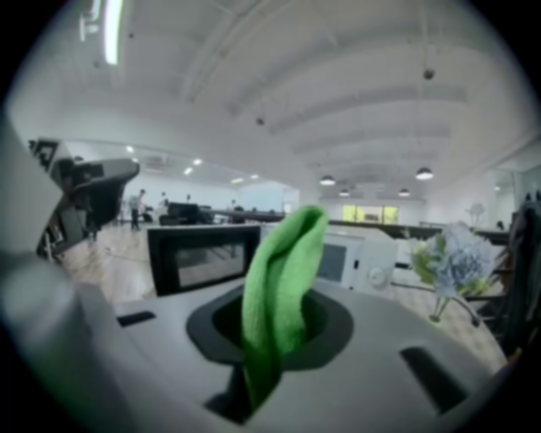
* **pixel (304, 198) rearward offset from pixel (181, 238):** 6.20 m
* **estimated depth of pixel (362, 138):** 3.27 m
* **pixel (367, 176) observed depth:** 5.48 m
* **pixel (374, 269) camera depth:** 0.23 m
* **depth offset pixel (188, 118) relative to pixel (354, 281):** 1.90 m
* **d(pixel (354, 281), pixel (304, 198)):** 6.44 m
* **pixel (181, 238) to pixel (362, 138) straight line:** 4.98 m
